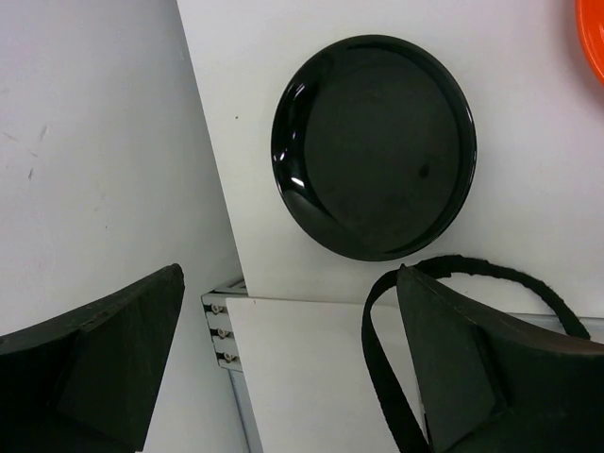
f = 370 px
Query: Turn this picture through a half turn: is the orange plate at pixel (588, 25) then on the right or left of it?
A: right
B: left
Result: B
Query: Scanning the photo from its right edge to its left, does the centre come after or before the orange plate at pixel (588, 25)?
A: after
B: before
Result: A
